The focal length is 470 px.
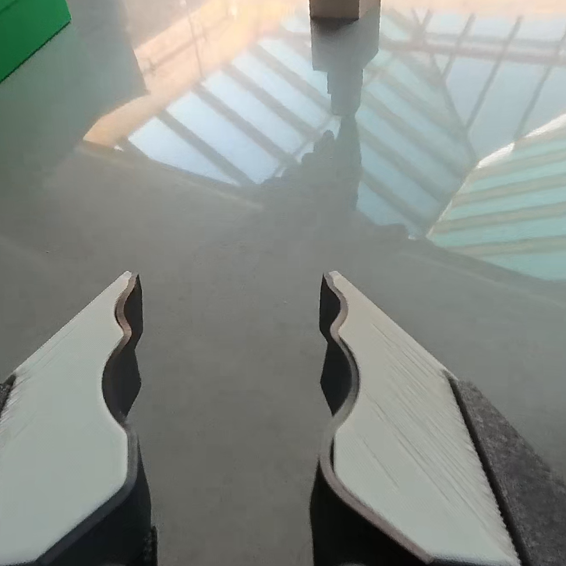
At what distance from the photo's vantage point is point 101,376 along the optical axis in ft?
0.288

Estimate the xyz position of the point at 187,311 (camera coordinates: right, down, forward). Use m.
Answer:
(-0.050, 0.015, 0.236)

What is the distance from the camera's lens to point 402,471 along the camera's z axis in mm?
74

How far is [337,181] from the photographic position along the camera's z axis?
295mm

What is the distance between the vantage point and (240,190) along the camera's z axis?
0.302 meters

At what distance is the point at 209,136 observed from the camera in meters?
0.353

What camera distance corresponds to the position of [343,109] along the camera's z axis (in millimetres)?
355

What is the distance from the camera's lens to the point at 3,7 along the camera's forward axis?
1.558 feet

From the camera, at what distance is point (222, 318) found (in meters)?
0.230

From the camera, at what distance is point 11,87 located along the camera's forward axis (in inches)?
18.62
